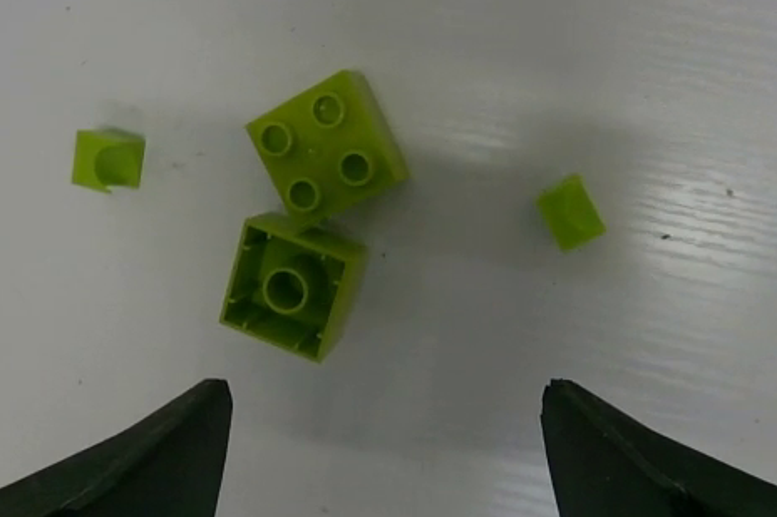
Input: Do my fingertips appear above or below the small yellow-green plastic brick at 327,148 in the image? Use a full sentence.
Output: The fingertips appear below the small yellow-green plastic brick at 327,148 in the image.
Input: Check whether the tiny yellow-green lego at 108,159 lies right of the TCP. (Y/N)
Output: N
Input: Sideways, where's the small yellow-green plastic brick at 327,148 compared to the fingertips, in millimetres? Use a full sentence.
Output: To be in line with the small yellow-green plastic brick at 327,148, the fingertips should slide 15 mm to the left.
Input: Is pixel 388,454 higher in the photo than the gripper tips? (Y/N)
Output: N.
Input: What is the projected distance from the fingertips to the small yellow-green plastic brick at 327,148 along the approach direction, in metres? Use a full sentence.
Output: Only counting the approach direction, the small yellow-green plastic brick at 327,148 is forward of the fingertip plane by 0.060 m.
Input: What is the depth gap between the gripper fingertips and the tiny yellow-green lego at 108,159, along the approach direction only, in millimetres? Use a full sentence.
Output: The gripper's remaining advance to be level with the tiny yellow-green lego at 108,159 is 77 mm.
